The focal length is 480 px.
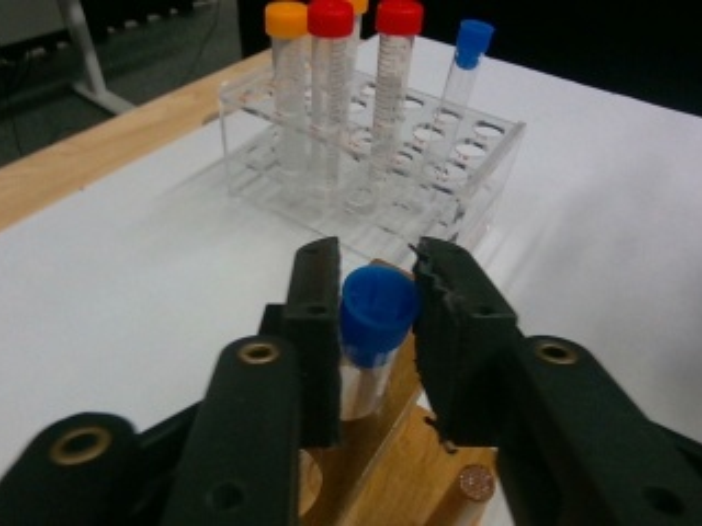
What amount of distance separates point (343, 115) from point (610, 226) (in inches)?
7.77

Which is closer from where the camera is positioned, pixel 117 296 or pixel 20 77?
pixel 117 296

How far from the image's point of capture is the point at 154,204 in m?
0.30

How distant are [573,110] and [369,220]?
27.2 cm

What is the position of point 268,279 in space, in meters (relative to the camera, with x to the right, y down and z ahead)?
(-0.046, 0.009, 0.264)

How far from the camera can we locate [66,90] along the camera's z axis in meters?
1.68

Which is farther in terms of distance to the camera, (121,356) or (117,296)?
(117,296)

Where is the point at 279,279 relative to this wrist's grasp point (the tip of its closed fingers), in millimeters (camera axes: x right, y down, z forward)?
(-45, 2, 151)

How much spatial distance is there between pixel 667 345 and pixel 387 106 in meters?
0.19

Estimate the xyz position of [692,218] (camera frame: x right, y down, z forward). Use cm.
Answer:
(23.2, -3.1, 33.1)

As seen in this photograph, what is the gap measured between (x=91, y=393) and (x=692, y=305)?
316mm

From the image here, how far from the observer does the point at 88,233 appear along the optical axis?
28.0 cm

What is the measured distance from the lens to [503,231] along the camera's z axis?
30.9 cm

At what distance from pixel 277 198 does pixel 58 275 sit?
134mm

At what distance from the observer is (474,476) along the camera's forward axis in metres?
0.12

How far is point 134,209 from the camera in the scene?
0.977 feet

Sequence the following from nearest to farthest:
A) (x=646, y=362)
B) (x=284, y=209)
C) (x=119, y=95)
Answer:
(x=646, y=362) < (x=284, y=209) < (x=119, y=95)

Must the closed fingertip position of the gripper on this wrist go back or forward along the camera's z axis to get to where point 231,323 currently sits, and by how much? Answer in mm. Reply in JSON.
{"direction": "forward", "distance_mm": 127}

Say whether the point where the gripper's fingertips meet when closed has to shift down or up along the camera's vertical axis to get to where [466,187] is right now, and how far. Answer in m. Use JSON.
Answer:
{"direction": "up", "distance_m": 0.042}

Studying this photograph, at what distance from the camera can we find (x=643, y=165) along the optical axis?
0.38m

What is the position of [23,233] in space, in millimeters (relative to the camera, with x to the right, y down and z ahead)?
(-196, -18, 275)

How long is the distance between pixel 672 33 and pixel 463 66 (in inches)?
24.41

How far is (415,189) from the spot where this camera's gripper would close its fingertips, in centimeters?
13.0

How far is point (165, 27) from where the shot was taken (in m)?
2.15

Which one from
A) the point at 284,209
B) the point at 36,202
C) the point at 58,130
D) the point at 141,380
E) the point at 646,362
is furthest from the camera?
the point at 58,130

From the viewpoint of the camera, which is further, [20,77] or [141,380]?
[20,77]

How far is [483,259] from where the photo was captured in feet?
0.95
